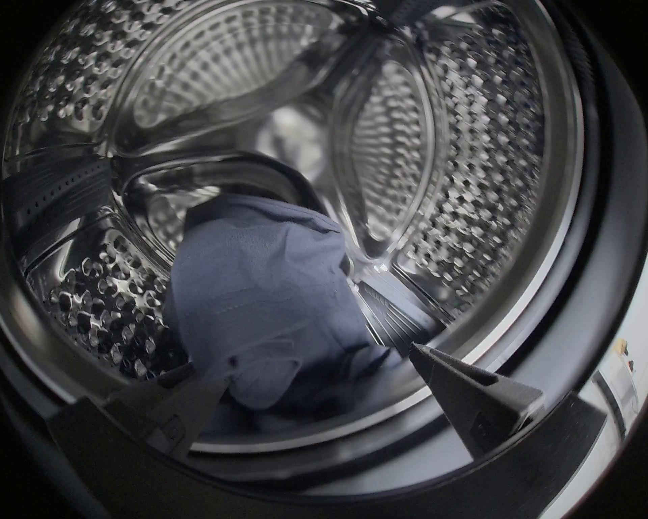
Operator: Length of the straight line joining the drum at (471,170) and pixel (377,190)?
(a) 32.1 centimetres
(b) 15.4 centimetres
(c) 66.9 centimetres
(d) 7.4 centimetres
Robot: (b)
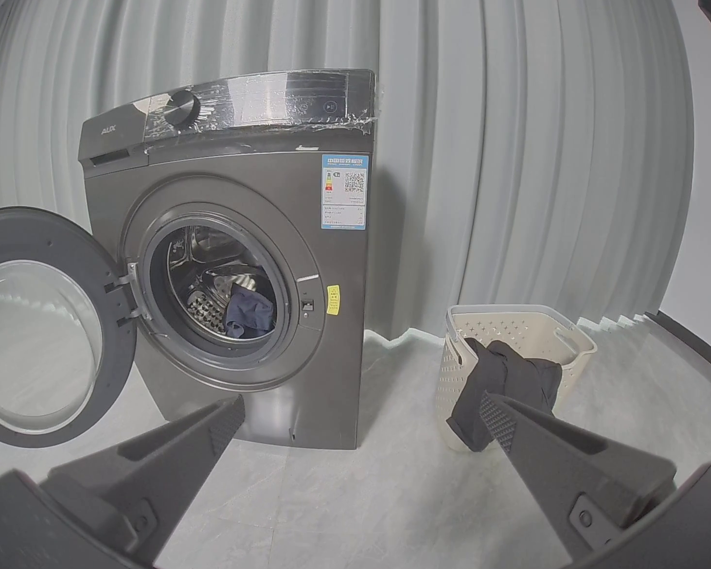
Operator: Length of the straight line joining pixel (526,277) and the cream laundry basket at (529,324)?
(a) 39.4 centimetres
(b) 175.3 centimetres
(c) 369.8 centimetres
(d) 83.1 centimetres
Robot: (a)
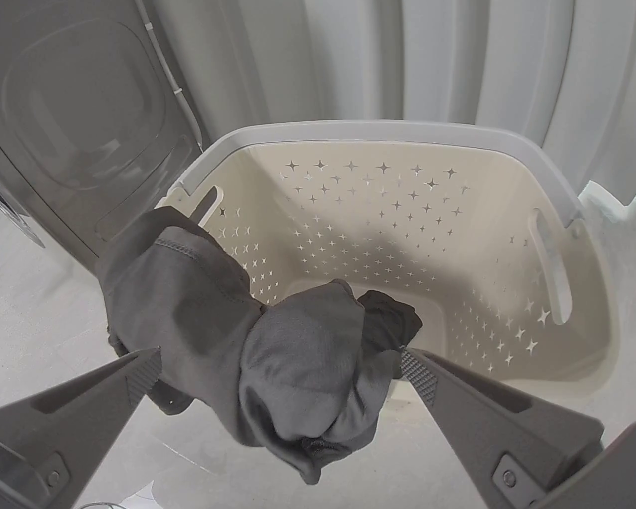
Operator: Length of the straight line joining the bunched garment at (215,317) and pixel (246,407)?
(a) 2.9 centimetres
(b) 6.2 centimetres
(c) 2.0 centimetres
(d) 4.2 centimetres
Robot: (b)
